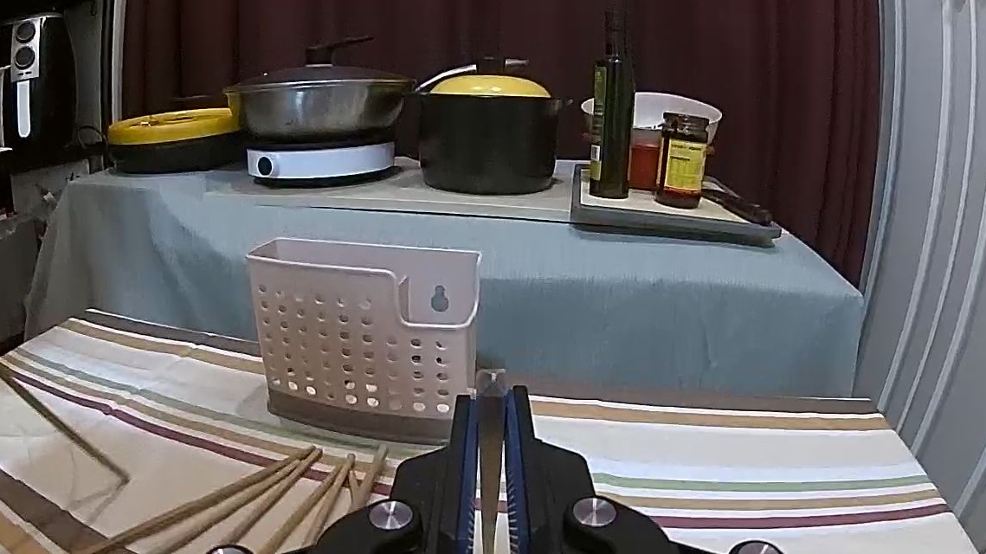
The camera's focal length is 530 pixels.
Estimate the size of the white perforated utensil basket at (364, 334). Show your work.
True size: about 15.9 cm
Edge pixels: (353, 433), (365, 244)
Apparent size = sqrt((365 - 353)^2 + (433 - 244)^2) = 189 px
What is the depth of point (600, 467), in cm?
39.0
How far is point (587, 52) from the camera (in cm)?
101.5
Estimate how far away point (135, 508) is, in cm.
29.6
